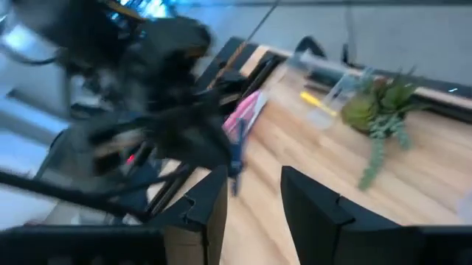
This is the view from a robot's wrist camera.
left or right for the potted succulent near (374,111) Should be right.
In the direction the gripper is pointing, how far off is the potted succulent near (374,111)? [cm] 30.7 cm ahead.
